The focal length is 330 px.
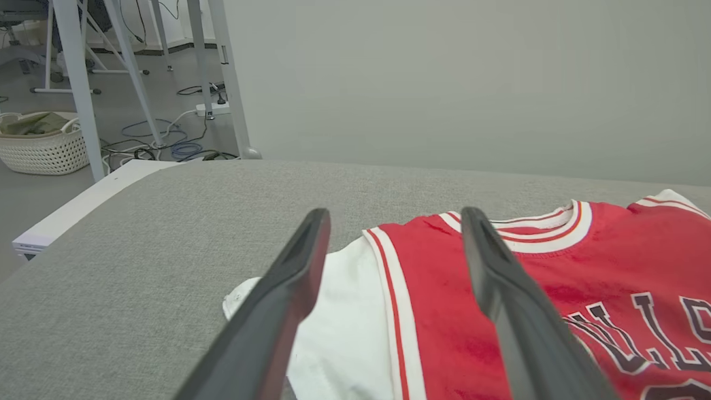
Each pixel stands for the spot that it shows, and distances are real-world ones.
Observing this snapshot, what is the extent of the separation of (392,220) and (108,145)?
145.1cm

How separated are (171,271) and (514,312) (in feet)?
0.948

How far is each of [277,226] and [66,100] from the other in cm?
215.2

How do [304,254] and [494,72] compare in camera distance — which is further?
[494,72]

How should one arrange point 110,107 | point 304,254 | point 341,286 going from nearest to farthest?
1. point 304,254
2. point 341,286
3. point 110,107

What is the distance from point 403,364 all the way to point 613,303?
0.167 metres

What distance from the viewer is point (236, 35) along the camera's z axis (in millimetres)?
627

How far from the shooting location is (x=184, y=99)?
1.836 meters

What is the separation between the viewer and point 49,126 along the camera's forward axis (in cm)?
115.3

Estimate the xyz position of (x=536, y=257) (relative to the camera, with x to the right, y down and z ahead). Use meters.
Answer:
(0.151, 0.048, 0.265)

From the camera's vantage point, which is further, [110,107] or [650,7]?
[110,107]

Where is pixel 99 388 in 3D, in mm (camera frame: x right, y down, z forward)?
(-155, 115, 206)

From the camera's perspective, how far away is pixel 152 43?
2.460 meters

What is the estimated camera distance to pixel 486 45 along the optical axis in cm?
54.5

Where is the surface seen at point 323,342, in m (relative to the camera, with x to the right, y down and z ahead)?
(-0.021, 0.093, 0.218)

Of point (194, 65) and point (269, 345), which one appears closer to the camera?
point (269, 345)

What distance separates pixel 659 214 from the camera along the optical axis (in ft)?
0.888

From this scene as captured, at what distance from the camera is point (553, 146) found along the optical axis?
24.13 inches

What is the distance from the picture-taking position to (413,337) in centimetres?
21.7

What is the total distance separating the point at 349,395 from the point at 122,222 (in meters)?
0.302

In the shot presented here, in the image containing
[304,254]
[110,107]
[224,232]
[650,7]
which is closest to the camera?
[304,254]

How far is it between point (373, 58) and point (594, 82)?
1.277 ft

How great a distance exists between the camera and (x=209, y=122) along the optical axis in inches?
62.05
